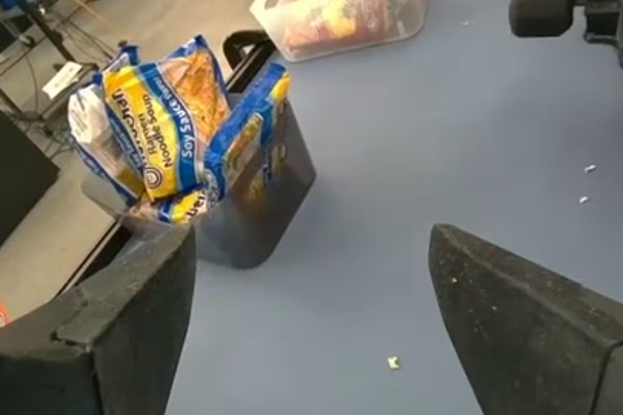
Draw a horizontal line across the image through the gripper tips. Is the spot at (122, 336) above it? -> No.
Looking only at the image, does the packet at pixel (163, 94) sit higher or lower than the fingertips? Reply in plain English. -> In the image, the packet at pixel (163, 94) appears higher than the fingertips.
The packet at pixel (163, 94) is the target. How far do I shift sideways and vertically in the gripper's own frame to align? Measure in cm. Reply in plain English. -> Aligning the claw with the packet at pixel (163, 94) in gripper coordinates takes 10.7 cm left and 4.4 cm down.
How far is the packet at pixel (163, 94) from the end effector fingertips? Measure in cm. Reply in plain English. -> The gap between the jaw tips and the packet at pixel (163, 94) is about 36.6 cm.
